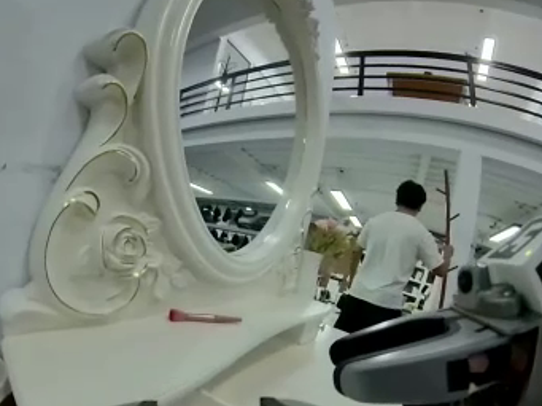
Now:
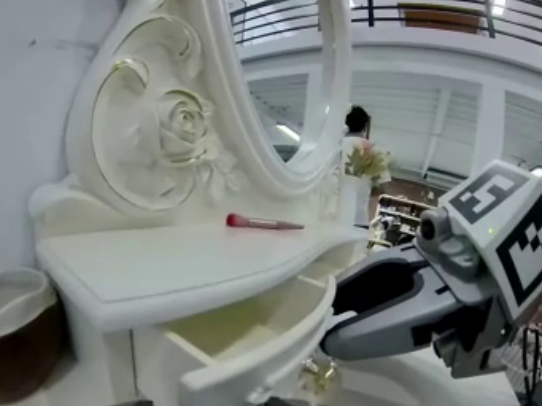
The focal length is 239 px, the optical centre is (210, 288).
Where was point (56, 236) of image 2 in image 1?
[17, 335]
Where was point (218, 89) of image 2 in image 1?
[165, 207]
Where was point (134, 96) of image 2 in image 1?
[86, 221]
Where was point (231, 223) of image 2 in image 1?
[172, 318]
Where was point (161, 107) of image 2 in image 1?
[108, 231]
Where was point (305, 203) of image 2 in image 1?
[258, 285]
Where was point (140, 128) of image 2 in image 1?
[89, 250]
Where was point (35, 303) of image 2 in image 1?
out of view
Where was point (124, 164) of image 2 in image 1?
[75, 278]
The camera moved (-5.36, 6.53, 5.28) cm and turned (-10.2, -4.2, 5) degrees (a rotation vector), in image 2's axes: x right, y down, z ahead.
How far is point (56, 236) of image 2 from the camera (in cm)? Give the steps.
Same point in image 1: (17, 335)
Lens distortion: too large to triangulate
Depth ≈ 16.5 cm
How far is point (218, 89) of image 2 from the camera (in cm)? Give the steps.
Same point in image 1: (165, 207)
Lens distortion: too large to triangulate
Depth ≈ 21.0 cm
